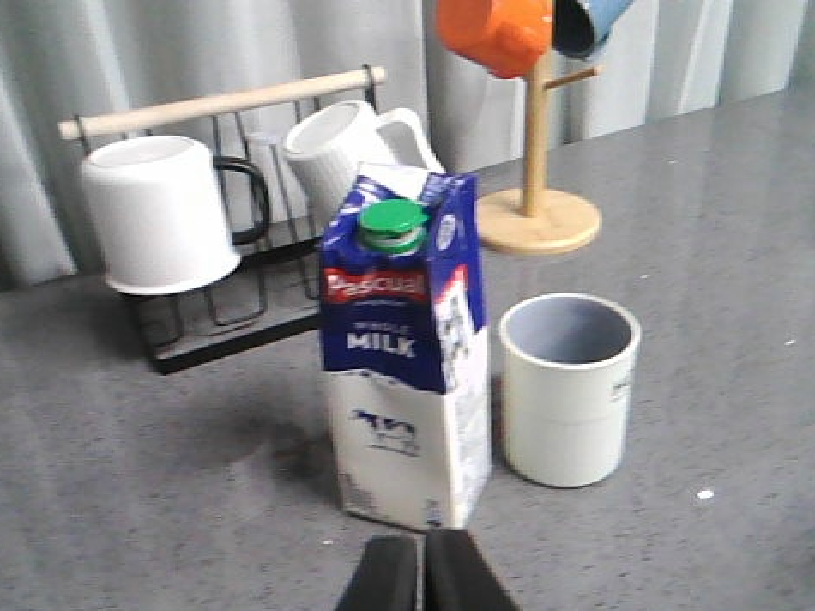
lens-to-cup at pixel (572, 344) distance (centimeters) = 54.1
longest extent of the cup at pixel (572, 344) (centimeters) = 12.0
true width of the cup at pixel (572, 344) (centimeters) = 7.4
